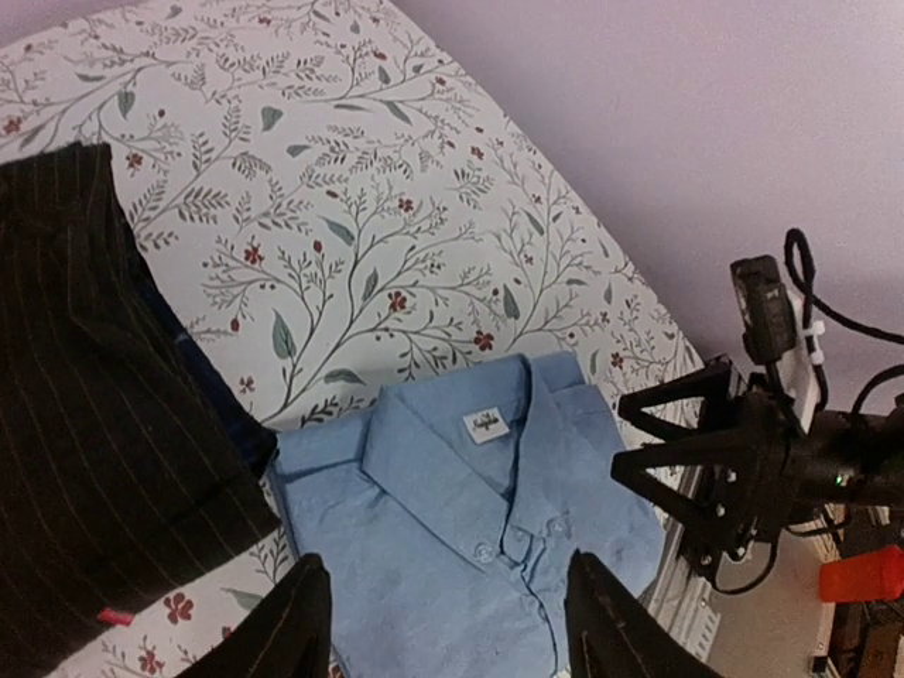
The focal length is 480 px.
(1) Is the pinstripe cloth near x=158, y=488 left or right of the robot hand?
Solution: I'd say left.
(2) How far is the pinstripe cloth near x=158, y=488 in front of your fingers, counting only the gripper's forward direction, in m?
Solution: 0.036 metres forward.
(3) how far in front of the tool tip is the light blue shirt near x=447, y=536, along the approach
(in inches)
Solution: About 4.7 inches along the axis.
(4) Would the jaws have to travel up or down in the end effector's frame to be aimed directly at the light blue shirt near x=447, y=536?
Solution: It's down.
